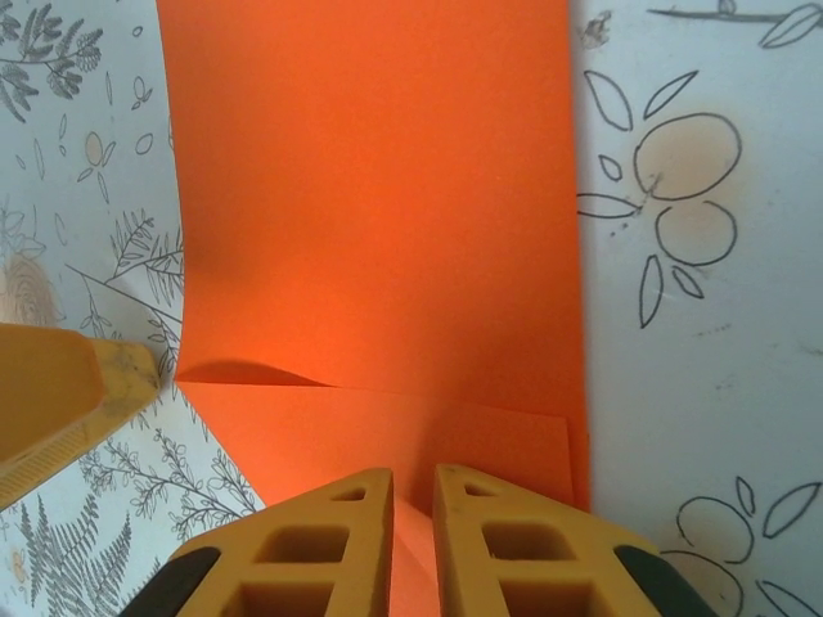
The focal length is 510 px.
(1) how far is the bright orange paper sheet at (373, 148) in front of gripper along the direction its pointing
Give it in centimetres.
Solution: 2.7 centimeters more.
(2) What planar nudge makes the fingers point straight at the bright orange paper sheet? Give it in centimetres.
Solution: The move is 0.8 centimeters left and 5.7 centimeters up.
